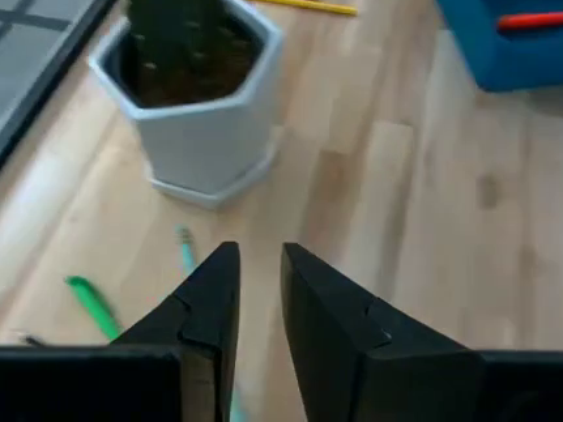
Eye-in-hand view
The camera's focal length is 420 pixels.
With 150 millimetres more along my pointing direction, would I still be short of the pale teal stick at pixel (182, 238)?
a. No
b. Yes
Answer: b
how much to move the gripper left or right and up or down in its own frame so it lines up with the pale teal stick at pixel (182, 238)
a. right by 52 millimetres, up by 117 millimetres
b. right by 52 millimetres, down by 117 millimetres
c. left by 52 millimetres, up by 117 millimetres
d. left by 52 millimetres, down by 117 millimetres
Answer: d
